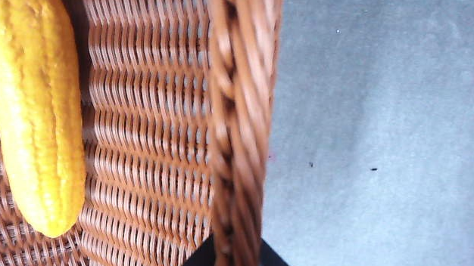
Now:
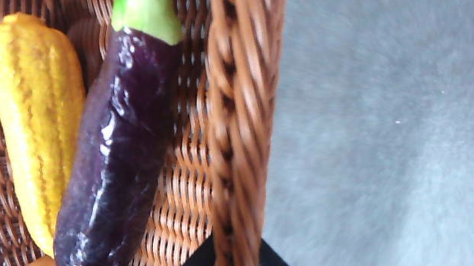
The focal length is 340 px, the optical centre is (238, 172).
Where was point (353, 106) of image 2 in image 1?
[307, 20]
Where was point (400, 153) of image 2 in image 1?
[337, 55]
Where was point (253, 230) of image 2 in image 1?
moved
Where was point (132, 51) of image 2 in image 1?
out of view
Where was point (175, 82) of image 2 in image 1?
moved
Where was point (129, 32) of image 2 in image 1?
out of view
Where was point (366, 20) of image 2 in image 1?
out of view
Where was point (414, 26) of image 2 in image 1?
out of view
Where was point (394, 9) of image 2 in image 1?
out of view
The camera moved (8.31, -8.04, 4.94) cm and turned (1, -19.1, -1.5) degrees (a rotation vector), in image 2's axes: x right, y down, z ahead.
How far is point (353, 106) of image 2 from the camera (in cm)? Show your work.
In image 1: (307, 20)
Lens distortion: small
Without the rotation = (307, 20) rotated by (-1, 19.1, 1.5) degrees = (442, 10)
Parallax in y = 10 − 106 = -96 px
Pixels from centre = 10 − 172 = -162 px
Depth = (focal length × move down − pixels from centre × move ahead) ÷ parallax = (340 × (-8.04) − (-162) × 4.94) ÷ (-96) = (-2733.6 − (-800.28)) ÷ (-96) = -1933.32 ÷ (-96) = 20.1 cm
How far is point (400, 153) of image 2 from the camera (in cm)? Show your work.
In image 1: (337, 55)
Lens distortion: small
Without the rotation = (337, 55) rotated by (-1, 19.1, 1.5) degrees = (482, 46)
Parallax in y = 46 − 153 = -107 px
Pixels from centre = 46 − 172 = -126 px
Depth = (focal length × move down − pixels from centre × move ahead) ÷ parallax = (340 × (-8.04) − (-126) × 4.94) ÷ (-107) = (-2733.6 − (-622.44)) ÷ (-107) = -2111.16 ÷ (-107) = 19.7 cm
